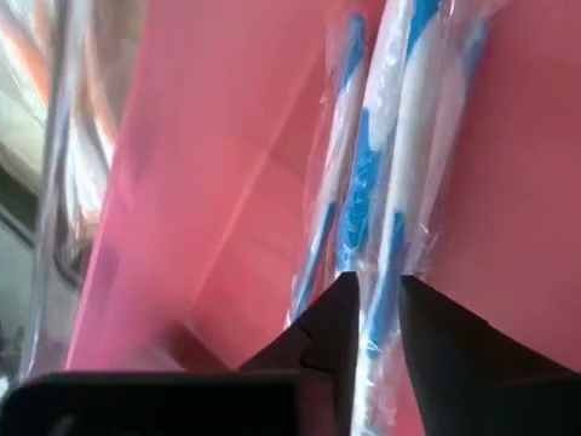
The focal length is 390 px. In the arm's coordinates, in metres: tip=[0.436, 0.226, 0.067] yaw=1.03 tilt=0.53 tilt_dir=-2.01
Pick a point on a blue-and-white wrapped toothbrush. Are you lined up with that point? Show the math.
Blue-and-white wrapped toothbrush: pixel (404, 182)
Spot straight below the gripper: (408, 256)
Offset right in the image ≈ -0.001 m
Offset up in the image ≈ 0.025 m
Image right, in the arm's axes = (cos(yaw), sin(yaw)) = (cos(1.03), sin(1.03)) = (0.515, 0.857)
Image up, in the arm's axes = (-sin(yaw), cos(yaw)) = (-0.857, 0.515)
Move = offset right × image right + offset up × image up = -0.001 × (0.515, 0.857) + 0.025 × (-0.857, 0.515) = (-0.022, 0.012) m
Target = tip + move = (0.436, 0.226) + (-0.022, 0.012) = (0.414, 0.238) m
Distance to move = √((-0.022)² + 0.012²) = 0.025 m
Lined up (within 0.02 m)? 0.025 ≥ 0.02, so no
